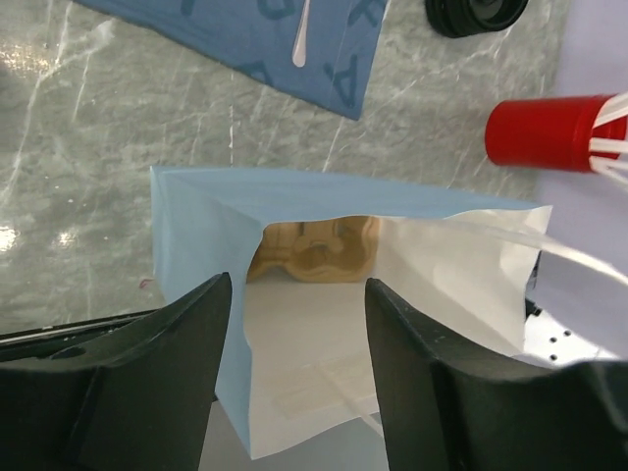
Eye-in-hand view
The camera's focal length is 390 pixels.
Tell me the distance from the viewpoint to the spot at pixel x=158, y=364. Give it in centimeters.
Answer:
8.0
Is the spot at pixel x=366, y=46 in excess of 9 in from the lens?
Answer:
yes
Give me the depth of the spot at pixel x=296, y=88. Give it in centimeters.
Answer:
42.2
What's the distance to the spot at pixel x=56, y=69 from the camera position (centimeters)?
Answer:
31.2
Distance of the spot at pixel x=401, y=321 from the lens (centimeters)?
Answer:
9.6
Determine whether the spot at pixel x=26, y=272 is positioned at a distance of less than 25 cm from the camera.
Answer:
no
